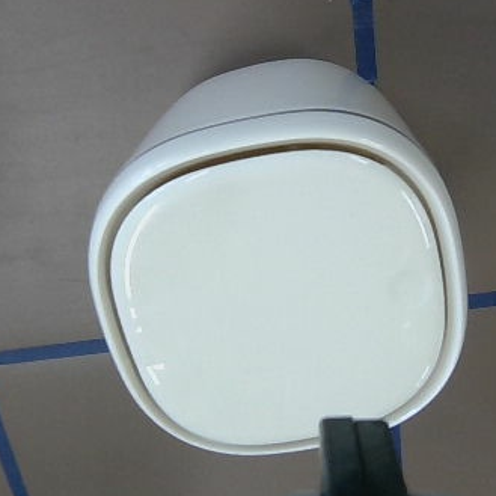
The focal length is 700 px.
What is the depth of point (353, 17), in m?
0.34
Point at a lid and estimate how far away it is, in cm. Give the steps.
Position in the image: (276, 278)
Opposite edges: (119, 328), (441, 274)
Span in the image = √((441 - 119)² + (328 - 274)²) = 326 px
Actual span ≈ 11.3 cm
Depth = focal length · actual span / span in the image = 700 · 11.3 / 326 = 24.3 cm
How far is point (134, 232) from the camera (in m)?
0.23
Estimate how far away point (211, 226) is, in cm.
22.8
